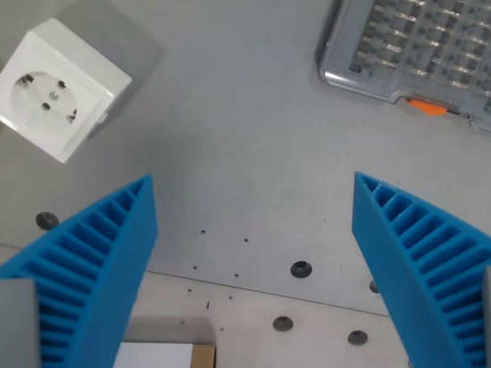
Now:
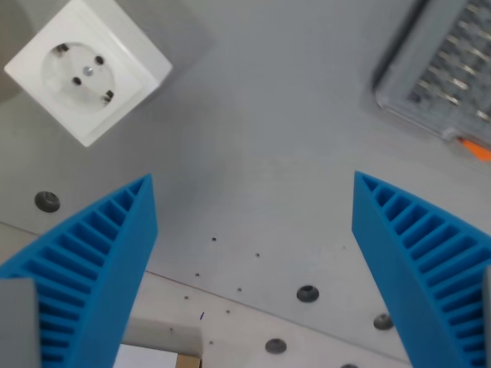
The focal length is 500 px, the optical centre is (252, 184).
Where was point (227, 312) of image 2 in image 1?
[230, 298]
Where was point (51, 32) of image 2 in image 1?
[12, 67]
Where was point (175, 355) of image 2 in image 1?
[190, 345]
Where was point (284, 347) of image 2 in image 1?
[291, 324]
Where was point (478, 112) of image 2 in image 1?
[417, 71]
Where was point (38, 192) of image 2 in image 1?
[38, 214]
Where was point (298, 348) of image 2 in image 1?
[304, 322]
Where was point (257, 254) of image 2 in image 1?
[245, 239]
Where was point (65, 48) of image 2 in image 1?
[30, 79]
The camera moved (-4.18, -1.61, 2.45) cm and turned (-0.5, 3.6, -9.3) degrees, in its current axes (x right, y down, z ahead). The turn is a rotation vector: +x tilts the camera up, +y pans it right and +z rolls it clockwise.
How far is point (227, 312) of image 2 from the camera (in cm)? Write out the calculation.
Match in image 1: (230, 298)
Lens distortion: small
With the camera's turn undone = (230, 298) rotated by (0.5, -3.6, 9.3) degrees = (181, 286)
Shift in x = 181 - 227 = -46 px
Pixels from centre = 181 - 252 = -71 px
Depth = (focal length · move right - pixels from centre · move ahead) / shift = (500 · (-4.18) - (-71) · 2.45) / (-46) = (-2090 - (-173.95)) / (-46) = -1916.05 / (-46) = 41.7 cm
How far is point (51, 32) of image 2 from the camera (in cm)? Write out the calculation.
Match in image 1: (12, 67)
Lens distortion: small
With the camera's turn undone = (12, 67) rotated by (0.5, -3.6, 9.3) degrees = (-5, 17)
Shift in x = -5 - 51 = -56 px
Pixels from centre = -5 - 252 = -257 px
Depth = (focal length · move right - pixels from centre · move ahead) / shift = (500 · (-4.18) - (-257) · 2.45) / (-56) = (-2090 - (-629.65)) / (-56) = -1460.35 / (-56) = 26.1 cm
